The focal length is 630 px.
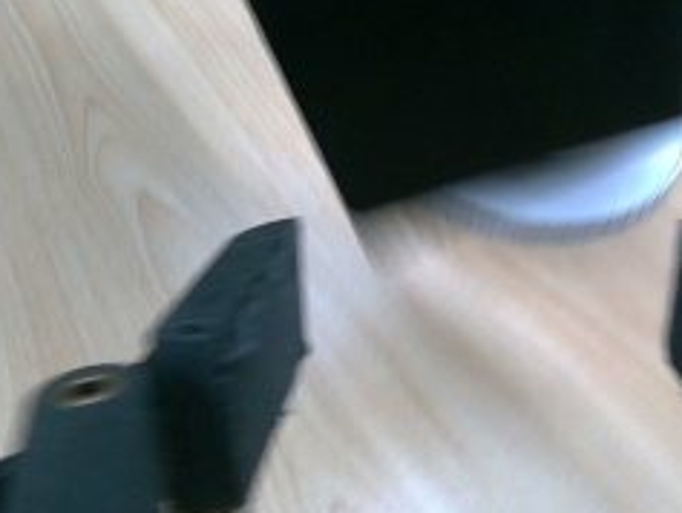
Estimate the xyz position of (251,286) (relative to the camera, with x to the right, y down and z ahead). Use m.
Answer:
(-0.011, 0.004, 0.083)

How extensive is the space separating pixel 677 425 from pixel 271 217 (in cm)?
17.6

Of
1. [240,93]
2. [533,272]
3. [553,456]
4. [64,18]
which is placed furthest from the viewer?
[64,18]

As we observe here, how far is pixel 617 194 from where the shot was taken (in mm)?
260

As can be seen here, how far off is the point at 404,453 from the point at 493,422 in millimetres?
33

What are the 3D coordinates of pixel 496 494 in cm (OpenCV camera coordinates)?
(5.0, 7.6, 19.9)

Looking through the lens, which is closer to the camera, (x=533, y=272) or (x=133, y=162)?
(x=533, y=272)

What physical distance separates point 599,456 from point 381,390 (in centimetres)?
7.8

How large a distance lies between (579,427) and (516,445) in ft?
0.079

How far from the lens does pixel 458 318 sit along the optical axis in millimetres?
238

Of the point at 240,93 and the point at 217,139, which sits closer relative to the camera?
the point at 217,139

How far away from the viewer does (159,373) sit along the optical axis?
7.1 centimetres

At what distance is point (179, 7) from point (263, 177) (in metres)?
0.146

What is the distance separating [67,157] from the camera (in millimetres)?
290

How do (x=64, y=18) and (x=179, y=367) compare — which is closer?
(x=179, y=367)

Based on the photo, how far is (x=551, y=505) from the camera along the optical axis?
19.6 centimetres

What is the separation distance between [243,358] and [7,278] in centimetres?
20.5

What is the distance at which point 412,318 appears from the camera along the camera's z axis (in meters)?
0.238

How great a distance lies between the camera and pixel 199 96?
12.43 inches

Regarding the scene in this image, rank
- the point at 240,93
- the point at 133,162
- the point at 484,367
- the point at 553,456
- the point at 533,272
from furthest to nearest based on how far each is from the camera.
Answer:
the point at 240,93, the point at 133,162, the point at 533,272, the point at 484,367, the point at 553,456

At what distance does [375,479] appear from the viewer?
20.3cm

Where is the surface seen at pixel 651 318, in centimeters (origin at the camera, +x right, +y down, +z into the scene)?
(12.4, 2.5, 23.6)

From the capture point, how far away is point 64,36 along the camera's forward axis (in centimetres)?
34.5
